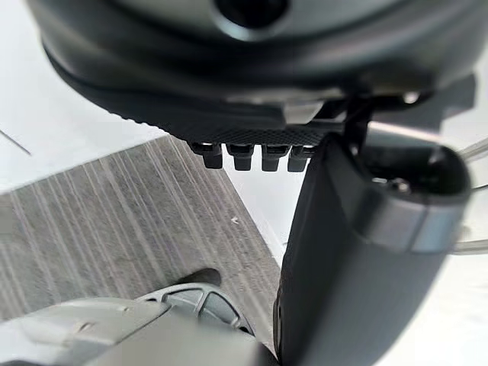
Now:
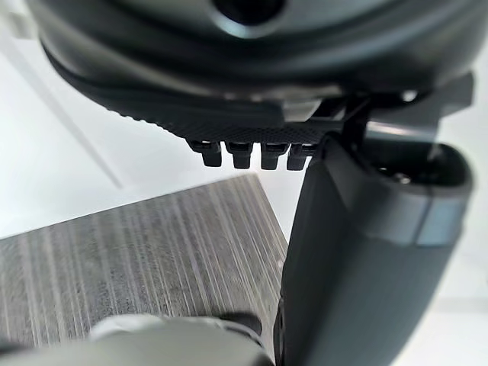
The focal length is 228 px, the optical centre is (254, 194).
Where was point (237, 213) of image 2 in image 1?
[182, 173]
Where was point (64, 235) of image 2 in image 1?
out of view
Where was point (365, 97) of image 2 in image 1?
on the gripper
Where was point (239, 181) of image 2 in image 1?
hidden
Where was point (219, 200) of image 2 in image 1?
[160, 161]
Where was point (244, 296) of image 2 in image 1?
[198, 255]
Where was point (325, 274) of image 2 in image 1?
on the gripper
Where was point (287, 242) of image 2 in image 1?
[240, 196]
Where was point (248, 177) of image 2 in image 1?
hidden
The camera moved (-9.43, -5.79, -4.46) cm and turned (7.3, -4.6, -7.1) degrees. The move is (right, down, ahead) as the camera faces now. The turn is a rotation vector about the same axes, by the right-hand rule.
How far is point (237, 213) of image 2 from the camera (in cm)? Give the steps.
In image 1: (182, 173)
Lens distortion: small
Without the rotation = (182, 173) rotated by (-7.3, 4.6, 7.1) degrees = (203, 195)
Parallax in x = 203 - 237 = -34 px
Pixels from centre = 203 - 254 = -51 px
Depth = (focal length * move right - pixels from centre * move ahead) / parallax = (228 * (-9.43) - (-51) * (-4.46)) / (-34) = (-2150.04 - 227.46) / (-34) = -2377.5 / (-34) = 69.9 cm
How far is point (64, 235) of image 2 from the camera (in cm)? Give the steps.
In image 1: out of view, so can't triangulate
Estimated depth ~ 59.9 cm
